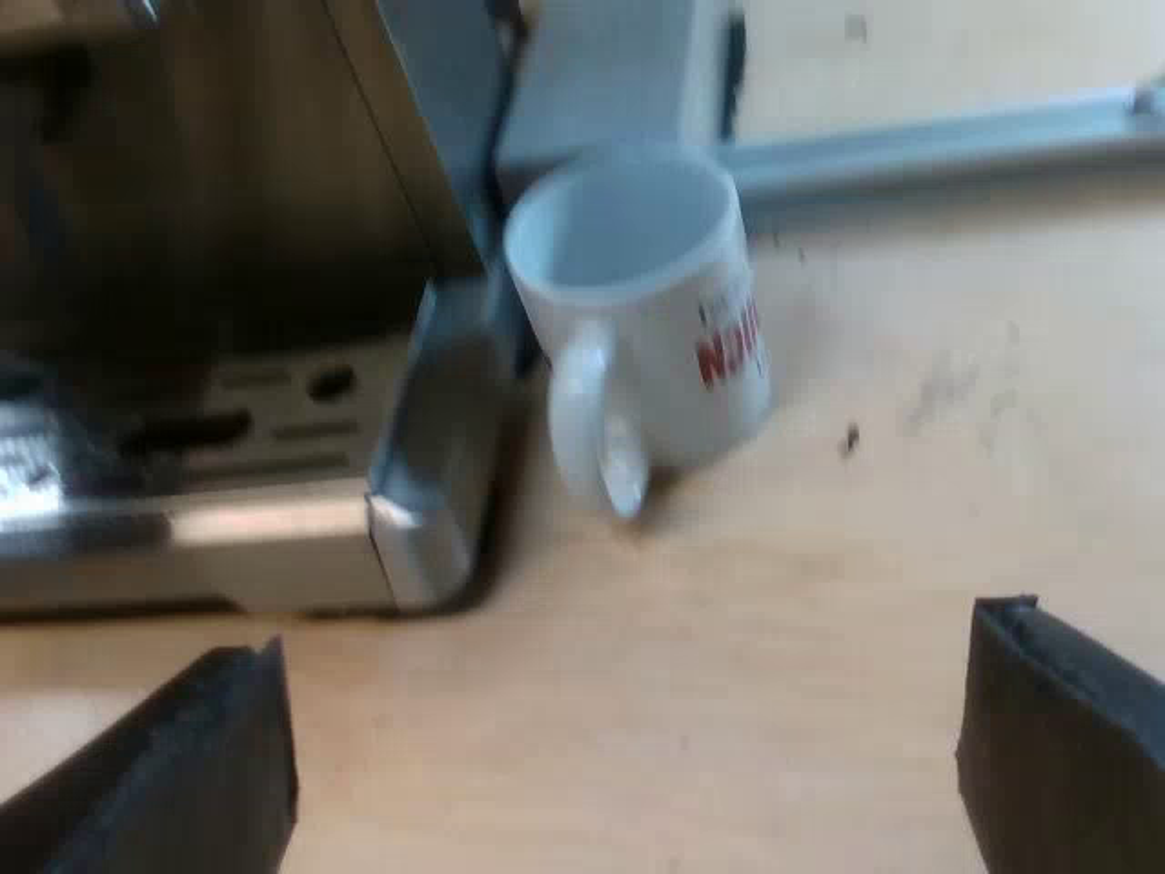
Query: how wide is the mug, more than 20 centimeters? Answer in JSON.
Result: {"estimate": false}
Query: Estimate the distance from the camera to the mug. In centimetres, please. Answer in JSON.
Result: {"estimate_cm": 40.2}
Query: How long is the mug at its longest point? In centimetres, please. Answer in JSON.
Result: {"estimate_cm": 11.3}
